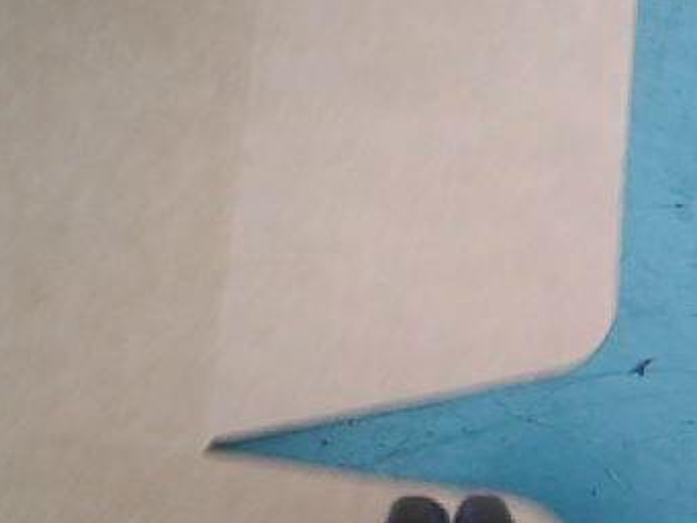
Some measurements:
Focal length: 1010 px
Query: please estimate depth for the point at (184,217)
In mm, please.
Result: ~266 mm.
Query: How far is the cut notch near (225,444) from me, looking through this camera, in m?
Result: ~0.253 m.
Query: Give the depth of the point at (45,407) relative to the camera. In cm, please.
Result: ~26.1 cm.
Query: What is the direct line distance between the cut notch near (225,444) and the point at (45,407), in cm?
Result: ~4.7 cm.
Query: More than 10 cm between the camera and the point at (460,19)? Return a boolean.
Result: True
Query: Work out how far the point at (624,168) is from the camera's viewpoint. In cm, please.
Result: ~25.1 cm.
